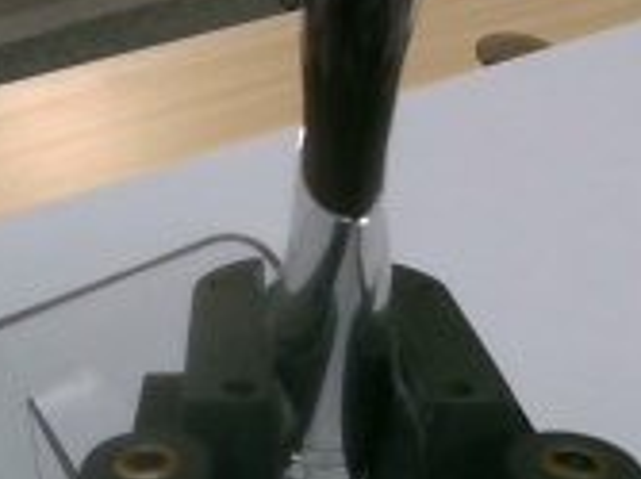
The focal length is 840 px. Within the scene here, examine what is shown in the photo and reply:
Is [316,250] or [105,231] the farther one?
[105,231]

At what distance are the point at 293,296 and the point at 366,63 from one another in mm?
26

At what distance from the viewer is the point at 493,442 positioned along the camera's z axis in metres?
0.079

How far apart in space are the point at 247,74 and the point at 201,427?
33.3cm

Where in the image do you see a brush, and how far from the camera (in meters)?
[339,124], 0.072 meters

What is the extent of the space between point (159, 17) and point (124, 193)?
1.436m

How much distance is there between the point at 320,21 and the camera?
0.220 ft

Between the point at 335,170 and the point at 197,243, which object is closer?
the point at 335,170

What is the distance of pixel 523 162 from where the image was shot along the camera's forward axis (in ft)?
1.127

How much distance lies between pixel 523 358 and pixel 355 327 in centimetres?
19.7

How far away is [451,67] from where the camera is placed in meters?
0.427

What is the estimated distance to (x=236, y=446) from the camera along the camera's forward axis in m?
0.077

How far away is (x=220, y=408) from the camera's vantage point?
76 millimetres

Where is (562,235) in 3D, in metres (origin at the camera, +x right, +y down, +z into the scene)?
(0.087, -0.001, 0.316)

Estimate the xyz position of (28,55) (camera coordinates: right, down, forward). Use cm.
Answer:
(-53.1, -33.4, 148.1)

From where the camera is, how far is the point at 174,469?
2.70 inches

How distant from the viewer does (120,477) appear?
2.65 inches

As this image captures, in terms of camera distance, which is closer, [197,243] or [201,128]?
[197,243]
